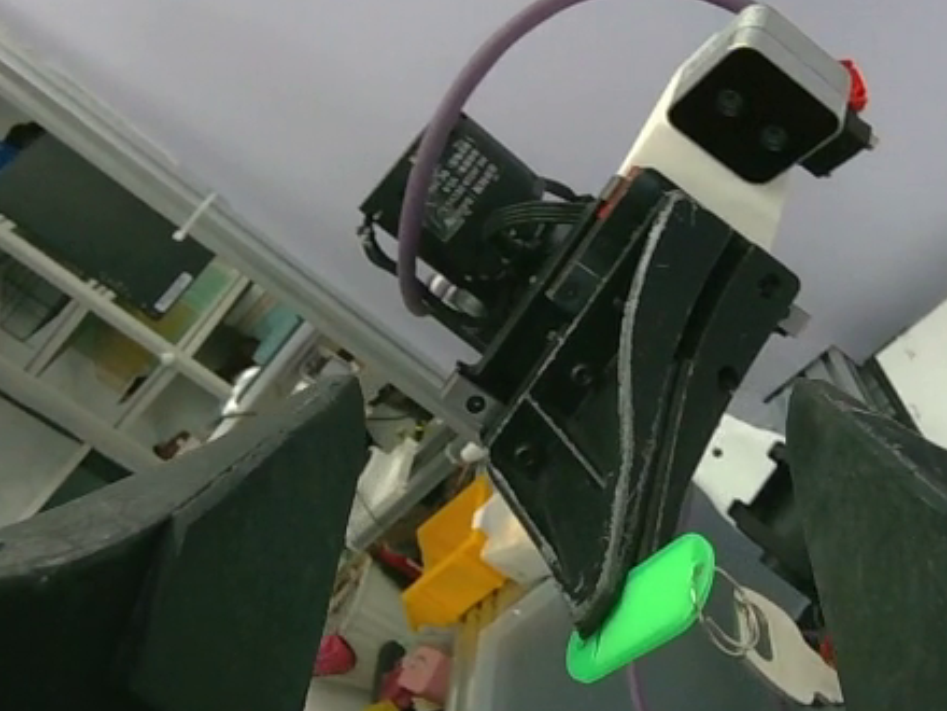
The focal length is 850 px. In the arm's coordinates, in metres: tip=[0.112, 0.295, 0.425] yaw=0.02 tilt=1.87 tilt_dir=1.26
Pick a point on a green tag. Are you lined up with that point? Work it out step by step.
Green tag: pixel (666, 593)
Spot straight below the gripper: below the picture
Offset right in the picture ≈ -0.024 m
Offset up in the picture ≈ 0.003 m
Picture right, in the arm's axes = (cos(yaw), sin(yaw)) = (cos(0.02), sin(0.02)) = (1.000, 0.020)
Picture up, in the arm's axes = (-sin(yaw), cos(yaw)) = (-0.020, 1.000)
Move = offset right × picture right + offset up × picture up = -0.024 × (1.000, 0.020) + 0.003 × (-0.020, 1.000) = (-0.024, 0.003) m
Target = tip + move = (0.112, 0.295) + (-0.024, 0.003) = (0.088, 0.298) m
Length of the move = √((-0.024)² + 0.003²) = 0.024 m
Lined up (within 0.02 m)? 0.024 ≥ 0.02, so no
